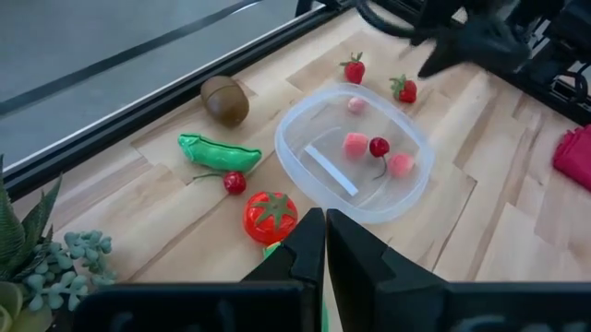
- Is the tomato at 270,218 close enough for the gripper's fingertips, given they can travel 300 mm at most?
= Yes.
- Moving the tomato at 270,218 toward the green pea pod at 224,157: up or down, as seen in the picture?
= up
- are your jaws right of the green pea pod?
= Yes.
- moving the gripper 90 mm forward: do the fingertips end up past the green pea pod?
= No.
